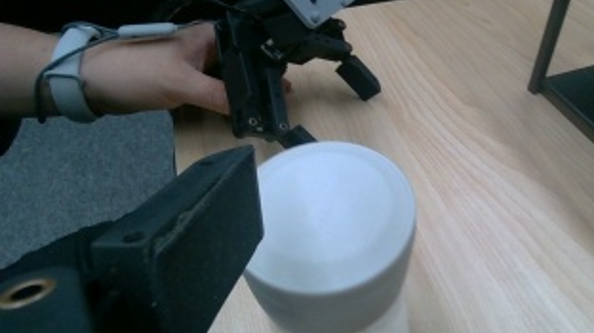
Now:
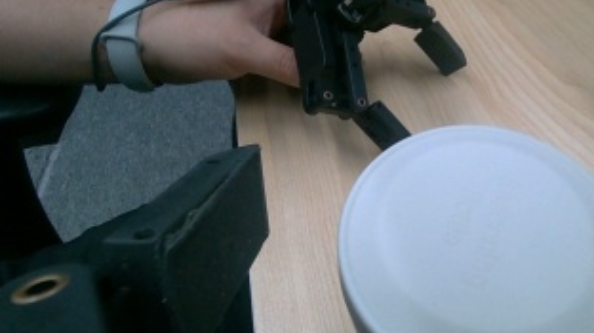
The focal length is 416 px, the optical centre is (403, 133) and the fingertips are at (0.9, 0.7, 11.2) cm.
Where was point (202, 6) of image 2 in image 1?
[141, 46]
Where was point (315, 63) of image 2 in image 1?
[241, 95]
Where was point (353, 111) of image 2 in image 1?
[276, 134]
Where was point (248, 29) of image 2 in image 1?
[183, 65]
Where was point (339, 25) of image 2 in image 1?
[263, 62]
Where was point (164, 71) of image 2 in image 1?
[105, 104]
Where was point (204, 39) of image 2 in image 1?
[143, 74]
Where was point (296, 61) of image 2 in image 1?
[226, 93]
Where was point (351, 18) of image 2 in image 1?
[273, 56]
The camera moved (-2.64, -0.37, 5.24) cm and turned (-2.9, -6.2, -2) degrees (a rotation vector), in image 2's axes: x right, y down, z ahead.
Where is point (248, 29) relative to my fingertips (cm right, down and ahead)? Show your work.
Match in image 1: (183, 65)
Lens distortion: small, but the point shifts too little to triangulate reliably
Depth by eye ~ 27.6 cm
Right of the camera = (x - centre x) * depth / focal length = (248 - 403) * 27.6 / 416 = -10.3 cm
Down from the camera = (y - centre y) * depth / focal length = (29 - 133) * 27.6 / 416 = -6.9 cm
Offset = (right, down, depth) - fingertips = (-10.3, -6.9, 27.6) - (0.9, 0.7, 11.2) = (-11.2, -7.6, 16.4) cm
Between the fingers? no
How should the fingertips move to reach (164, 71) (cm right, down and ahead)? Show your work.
Match in image 1: (105, 104)
Lens distortion: small
With the camera's turn undone = (105, 104) rotated by (2.9, 6.2, 2) degrees = (169, 76)
Disparity in x = 169 - 164 = 5 px, too small to triangulate
Depth by eye ~ 28.5 cm
Right of the camera = (x - centre x) * depth / focal length = (164 - 403) * 28.5 / 416 = -16.4 cm
Down from the camera = (y - centre y) * depth / focal length = (71 - 133) * 28.5 / 416 = -4.2 cm
Offset = (right, down, depth) - fingertips = (-16.4, -4.2, 28.5) - (0.9, 0.7, 11.2) = (-17.3, -4.9, 17.3) cm
Between the fingers? no
